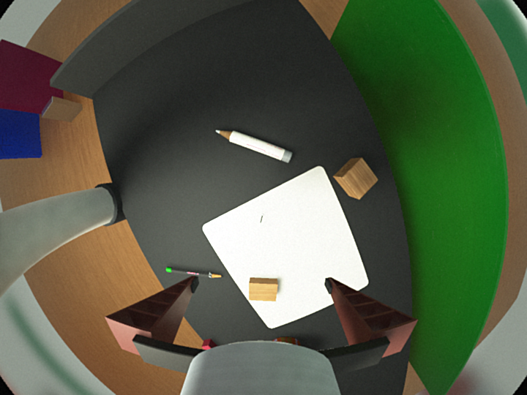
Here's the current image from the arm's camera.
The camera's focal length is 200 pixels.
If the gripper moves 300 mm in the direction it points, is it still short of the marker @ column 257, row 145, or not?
nope
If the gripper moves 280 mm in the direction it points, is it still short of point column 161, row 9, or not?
nope
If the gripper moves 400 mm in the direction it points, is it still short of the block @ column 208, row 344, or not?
nope
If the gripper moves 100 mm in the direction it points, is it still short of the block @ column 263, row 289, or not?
yep
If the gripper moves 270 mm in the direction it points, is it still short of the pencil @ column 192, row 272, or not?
nope
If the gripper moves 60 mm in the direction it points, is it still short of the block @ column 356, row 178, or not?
yep
